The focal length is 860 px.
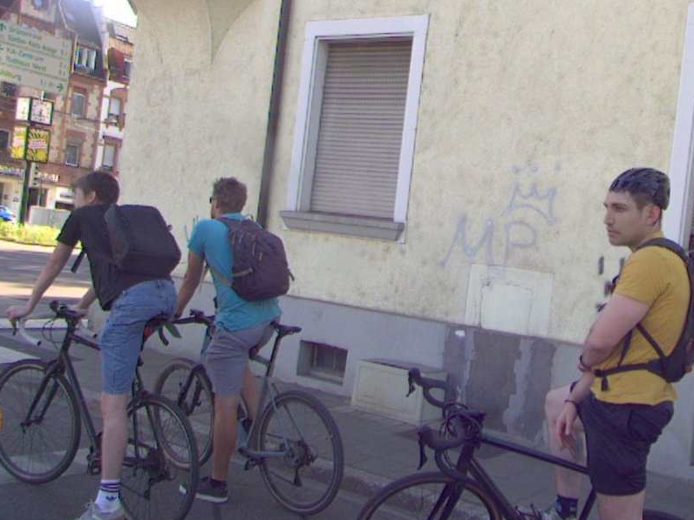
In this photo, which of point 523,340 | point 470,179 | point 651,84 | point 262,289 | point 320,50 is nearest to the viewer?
point 262,289

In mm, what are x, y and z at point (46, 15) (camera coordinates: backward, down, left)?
(-64563, -16756, 21036)

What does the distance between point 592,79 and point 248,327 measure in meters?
3.74

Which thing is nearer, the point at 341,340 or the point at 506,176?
the point at 506,176

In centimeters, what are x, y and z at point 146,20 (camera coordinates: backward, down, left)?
(-1064, -274, 233)

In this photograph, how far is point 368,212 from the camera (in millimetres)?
8615

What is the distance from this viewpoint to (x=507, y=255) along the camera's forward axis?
743 centimetres

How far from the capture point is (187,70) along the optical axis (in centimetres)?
1015

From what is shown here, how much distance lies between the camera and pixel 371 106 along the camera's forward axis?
28.5 feet

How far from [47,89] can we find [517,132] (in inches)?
265

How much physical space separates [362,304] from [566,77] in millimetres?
2835

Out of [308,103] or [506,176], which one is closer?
[506,176]

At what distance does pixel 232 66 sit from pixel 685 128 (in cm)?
512

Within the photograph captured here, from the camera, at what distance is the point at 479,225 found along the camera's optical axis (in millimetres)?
7651

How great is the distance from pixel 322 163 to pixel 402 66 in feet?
4.26

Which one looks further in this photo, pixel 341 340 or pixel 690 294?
pixel 341 340

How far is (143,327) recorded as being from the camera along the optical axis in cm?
444

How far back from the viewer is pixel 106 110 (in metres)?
69.8

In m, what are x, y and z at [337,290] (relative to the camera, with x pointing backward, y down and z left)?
(-8.59, 0.30, 0.07)

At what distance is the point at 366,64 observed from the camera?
28.7ft

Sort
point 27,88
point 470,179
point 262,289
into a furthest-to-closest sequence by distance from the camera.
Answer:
1. point 27,88
2. point 470,179
3. point 262,289

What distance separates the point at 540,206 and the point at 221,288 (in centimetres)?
325

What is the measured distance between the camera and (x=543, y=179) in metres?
7.28
